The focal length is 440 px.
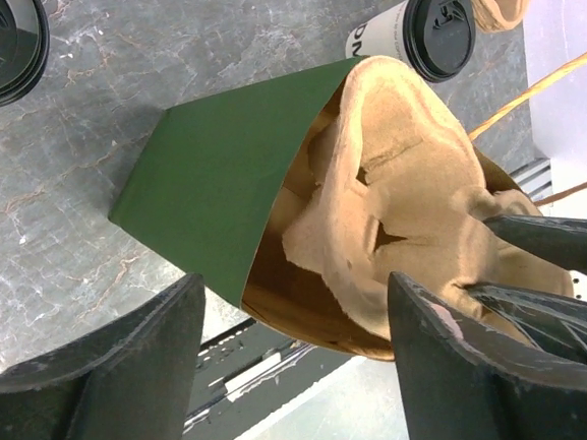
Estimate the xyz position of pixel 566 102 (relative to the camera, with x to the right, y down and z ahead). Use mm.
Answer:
(443, -192, 706)

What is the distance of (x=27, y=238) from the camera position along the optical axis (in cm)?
35.2

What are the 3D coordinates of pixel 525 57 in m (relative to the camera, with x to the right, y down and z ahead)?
(0.369, -0.259, 0.693)

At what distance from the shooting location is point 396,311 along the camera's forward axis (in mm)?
131

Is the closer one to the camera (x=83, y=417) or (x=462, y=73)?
(x=83, y=417)

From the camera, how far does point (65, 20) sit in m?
0.35

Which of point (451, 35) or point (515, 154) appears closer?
point (451, 35)

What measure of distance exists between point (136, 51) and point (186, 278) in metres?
0.31

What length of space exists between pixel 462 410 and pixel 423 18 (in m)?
0.39

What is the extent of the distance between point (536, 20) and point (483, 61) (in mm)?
145

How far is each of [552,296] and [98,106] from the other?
35.3 cm

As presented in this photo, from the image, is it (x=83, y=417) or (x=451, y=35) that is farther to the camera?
(x=451, y=35)

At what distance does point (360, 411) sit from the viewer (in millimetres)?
581

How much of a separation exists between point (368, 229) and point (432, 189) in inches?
1.34

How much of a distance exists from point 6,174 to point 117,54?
0.430ft

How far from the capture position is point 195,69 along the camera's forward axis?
40.9 centimetres

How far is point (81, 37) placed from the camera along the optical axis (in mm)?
356

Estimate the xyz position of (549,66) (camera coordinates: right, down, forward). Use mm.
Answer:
(415, -249, 704)

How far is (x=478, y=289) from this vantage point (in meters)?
0.19

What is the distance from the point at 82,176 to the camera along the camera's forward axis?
0.37 m

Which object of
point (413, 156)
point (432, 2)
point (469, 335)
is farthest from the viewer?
point (432, 2)

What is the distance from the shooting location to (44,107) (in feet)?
1.14

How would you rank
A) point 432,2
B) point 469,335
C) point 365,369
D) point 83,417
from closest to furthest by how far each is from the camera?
point 83,417 < point 469,335 < point 432,2 < point 365,369
